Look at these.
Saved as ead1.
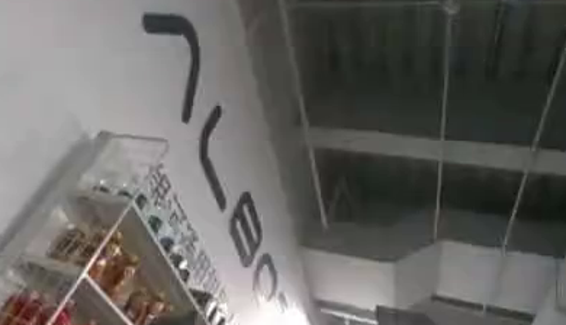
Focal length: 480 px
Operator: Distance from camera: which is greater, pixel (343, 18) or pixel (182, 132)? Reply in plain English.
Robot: Pixel (343, 18) is deeper.
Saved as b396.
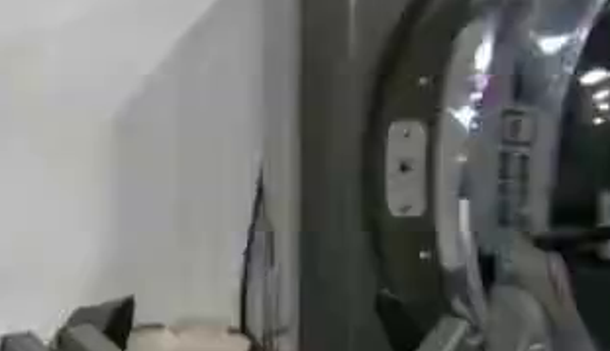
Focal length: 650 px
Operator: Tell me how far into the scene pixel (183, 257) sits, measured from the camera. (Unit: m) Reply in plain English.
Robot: The camera is 1.27 m from pixel (183, 257).
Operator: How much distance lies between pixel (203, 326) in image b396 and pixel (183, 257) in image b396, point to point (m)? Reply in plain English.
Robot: Close to 0.14 m.
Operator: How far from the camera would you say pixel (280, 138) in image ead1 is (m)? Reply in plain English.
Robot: Approximately 4.19 m.
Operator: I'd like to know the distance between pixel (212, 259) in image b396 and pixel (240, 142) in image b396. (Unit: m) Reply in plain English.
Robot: Best guess: 0.24 m.
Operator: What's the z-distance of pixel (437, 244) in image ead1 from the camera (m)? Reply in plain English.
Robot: That's 4.98 m.
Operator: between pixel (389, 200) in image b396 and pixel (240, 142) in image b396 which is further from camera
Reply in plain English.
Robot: Pixel (240, 142) in image b396 is the more distant one.
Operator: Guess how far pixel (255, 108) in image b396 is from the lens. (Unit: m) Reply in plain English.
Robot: 1.30 m, roughly.
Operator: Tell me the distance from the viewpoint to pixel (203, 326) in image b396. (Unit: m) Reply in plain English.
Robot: It's about 1.26 m away.
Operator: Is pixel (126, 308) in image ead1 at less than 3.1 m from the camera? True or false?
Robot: true
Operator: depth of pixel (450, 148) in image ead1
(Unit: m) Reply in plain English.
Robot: Approximately 3.89 m.
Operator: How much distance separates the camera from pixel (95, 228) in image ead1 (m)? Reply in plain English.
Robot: Roughly 1.89 m from the viewpoint.
